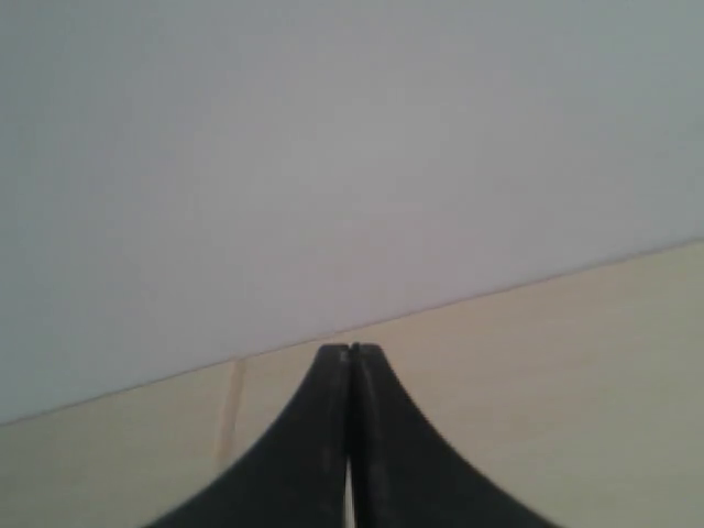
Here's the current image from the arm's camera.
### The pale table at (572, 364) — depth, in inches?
18.0 inches.

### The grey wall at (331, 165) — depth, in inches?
17.5 inches.

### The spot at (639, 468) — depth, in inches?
14.9 inches.

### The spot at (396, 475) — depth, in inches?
2.7 inches.

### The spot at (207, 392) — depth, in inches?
24.3 inches.

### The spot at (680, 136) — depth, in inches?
16.4 inches.

